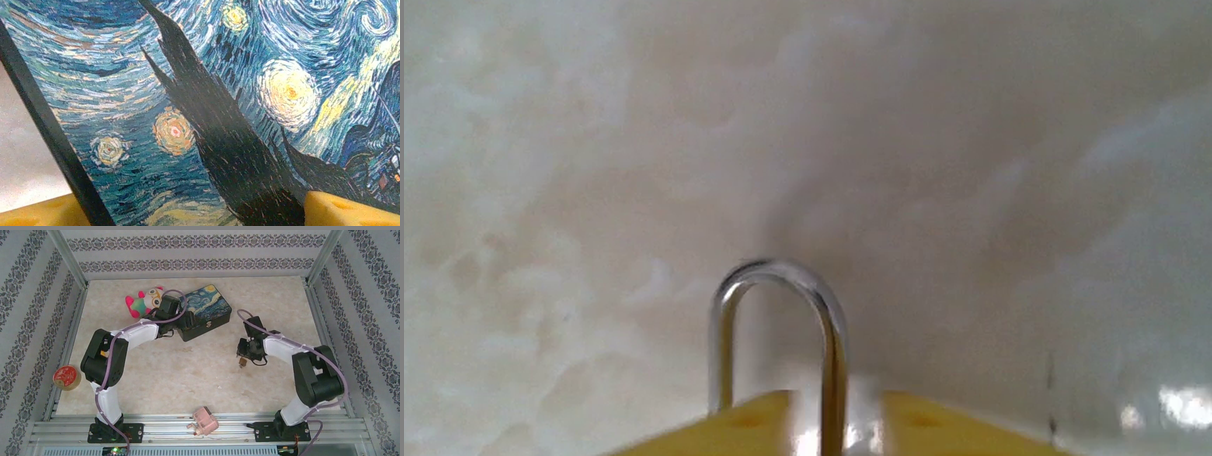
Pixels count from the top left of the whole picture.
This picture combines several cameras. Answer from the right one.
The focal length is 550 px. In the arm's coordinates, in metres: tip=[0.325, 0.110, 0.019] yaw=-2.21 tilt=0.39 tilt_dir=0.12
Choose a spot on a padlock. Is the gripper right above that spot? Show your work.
Padlock: at (781, 275)
Spot straight below the gripper: (850, 392)
Error right in the image ≈ -0.013 m
Error up in the image ≈ 0.021 m
Image right, in the arm's axes = (cos(yaw), sin(yaw)) = (cos(-2.21), sin(-2.21)) = (-0.597, -0.803)
Image up, in the arm's axes = (-sin(yaw), cos(yaw)) = (0.803, -0.597)
Move = error right × image right + error up × image up = -0.013 × (-0.597, -0.803) + 0.021 × (0.803, -0.597) = (0.025, -0.002) m
Goal = tip + move = (0.325, 0.110) + (0.025, -0.002) = (0.350, 0.108) m
Length of the move = √(0.025² + (-0.002)²) = 0.025 m
Lined up (within 0.02 m)? 0.025 ≥ 0.02, so no
